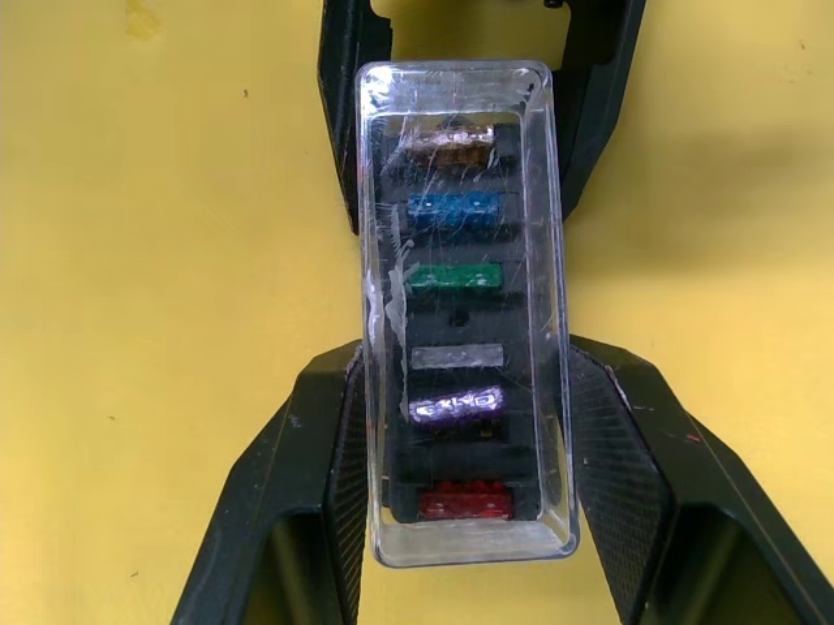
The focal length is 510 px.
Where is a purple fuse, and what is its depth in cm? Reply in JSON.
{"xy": [476, 402], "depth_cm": 9.3}
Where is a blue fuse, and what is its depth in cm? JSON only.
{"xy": [450, 211], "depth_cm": 9.6}
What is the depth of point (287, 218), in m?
0.137
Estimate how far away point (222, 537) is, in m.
0.057
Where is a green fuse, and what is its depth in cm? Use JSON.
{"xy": [430, 276], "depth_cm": 9.5}
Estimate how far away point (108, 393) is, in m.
0.133
